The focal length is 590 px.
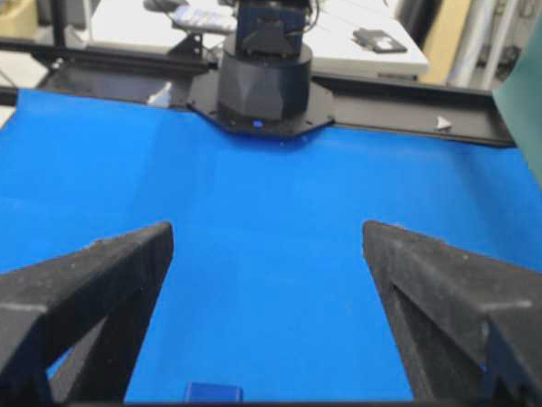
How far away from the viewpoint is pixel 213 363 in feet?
1.56

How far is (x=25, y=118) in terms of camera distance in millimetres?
731

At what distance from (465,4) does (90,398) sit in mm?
2469

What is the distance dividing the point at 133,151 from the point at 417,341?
0.62 meters

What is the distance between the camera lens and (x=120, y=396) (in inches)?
4.75

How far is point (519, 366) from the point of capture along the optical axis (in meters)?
0.08

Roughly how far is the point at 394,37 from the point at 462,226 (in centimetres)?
70.3

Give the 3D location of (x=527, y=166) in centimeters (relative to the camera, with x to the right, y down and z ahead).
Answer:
(33.7, -4.9, 77.6)

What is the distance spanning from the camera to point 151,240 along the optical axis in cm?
13.6

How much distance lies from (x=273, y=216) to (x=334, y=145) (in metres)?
0.17

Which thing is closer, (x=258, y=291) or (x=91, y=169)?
(x=258, y=291)

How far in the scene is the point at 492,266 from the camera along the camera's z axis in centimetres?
10.7

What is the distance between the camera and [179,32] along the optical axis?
112.7 cm

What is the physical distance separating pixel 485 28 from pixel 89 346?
257.8 cm

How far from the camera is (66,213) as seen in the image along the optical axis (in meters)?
0.60

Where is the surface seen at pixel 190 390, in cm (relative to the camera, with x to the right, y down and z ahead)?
(-5.5, 12.8, 40.5)

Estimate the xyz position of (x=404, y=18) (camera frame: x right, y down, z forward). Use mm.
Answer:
(531, -735, 2360)

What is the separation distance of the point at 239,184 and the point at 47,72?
16.02 inches

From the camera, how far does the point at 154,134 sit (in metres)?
0.74

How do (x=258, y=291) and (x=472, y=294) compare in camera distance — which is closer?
(x=472, y=294)

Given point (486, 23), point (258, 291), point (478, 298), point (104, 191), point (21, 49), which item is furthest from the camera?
point (486, 23)

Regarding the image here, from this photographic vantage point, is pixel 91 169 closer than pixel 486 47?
Yes

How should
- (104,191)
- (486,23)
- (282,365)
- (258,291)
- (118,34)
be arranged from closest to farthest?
(282,365) → (258,291) → (104,191) → (118,34) → (486,23)
